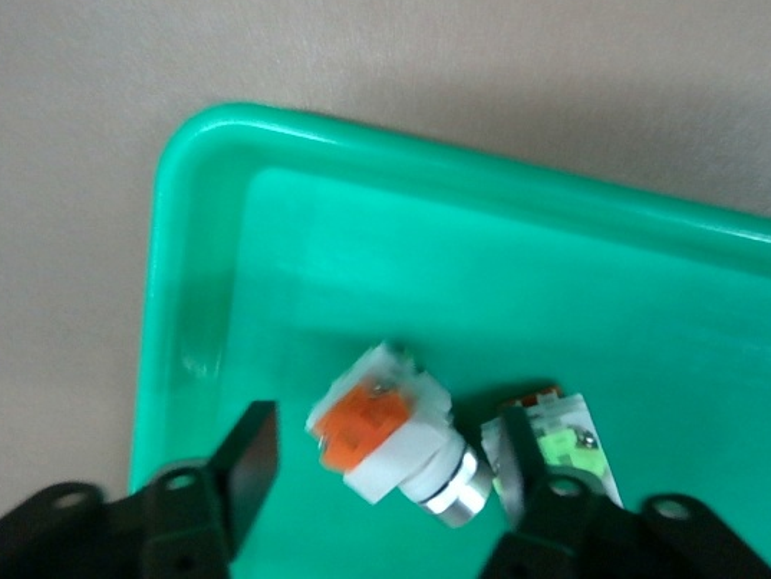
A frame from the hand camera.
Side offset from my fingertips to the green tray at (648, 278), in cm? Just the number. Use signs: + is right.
+8.7
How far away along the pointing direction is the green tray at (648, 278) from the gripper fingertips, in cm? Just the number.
3.0
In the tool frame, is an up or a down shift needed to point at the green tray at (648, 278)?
up
